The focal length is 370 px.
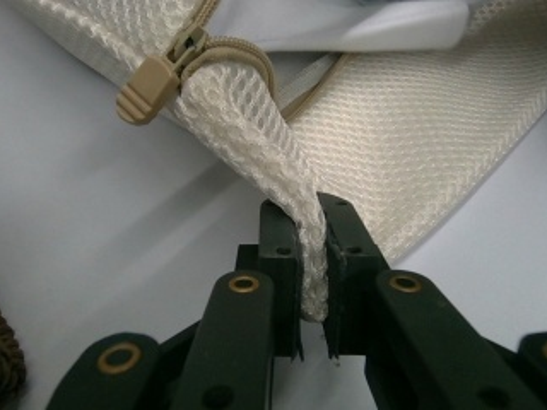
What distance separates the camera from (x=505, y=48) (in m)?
0.165

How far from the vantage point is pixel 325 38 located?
138 mm

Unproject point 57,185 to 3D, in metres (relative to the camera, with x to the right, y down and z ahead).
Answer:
(-0.067, -0.006, 0.113)

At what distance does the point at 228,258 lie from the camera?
10.8 centimetres

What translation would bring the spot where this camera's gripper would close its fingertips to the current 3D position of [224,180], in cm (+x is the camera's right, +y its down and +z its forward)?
(-2.3, -1.6, 0.6)

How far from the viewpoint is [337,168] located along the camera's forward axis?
10.9 cm

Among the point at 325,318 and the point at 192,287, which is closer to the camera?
the point at 325,318

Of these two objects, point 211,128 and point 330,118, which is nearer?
point 211,128

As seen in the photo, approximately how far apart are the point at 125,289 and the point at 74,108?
0.233 ft

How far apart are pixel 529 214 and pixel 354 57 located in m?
0.084

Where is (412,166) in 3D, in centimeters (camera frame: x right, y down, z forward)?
(4.2, -1.2, 11.4)

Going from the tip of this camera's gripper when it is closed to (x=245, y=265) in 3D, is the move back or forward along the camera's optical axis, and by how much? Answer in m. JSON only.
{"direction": "back", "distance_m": 0.034}

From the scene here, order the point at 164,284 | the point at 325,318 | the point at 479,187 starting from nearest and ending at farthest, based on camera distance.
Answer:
1. the point at 325,318
2. the point at 164,284
3. the point at 479,187

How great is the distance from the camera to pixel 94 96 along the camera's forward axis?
0.133m

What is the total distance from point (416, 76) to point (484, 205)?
56 mm

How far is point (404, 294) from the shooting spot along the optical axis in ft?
0.210

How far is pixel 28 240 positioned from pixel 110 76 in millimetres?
54

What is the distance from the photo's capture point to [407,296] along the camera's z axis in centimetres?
6.3

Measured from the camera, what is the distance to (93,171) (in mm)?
117

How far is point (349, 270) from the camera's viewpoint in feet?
0.235

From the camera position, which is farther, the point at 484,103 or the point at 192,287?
the point at 484,103

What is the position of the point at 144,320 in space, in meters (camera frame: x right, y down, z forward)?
(-0.034, 0.030, 0.096)

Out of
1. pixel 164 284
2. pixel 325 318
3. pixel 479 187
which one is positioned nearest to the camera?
pixel 325 318

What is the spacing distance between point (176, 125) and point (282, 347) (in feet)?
0.286

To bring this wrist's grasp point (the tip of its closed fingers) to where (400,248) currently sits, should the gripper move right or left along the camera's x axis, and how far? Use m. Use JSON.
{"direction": "right", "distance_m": 0.027}

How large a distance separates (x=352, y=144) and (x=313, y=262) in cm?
4.9

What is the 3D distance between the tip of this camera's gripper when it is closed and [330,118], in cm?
3.8
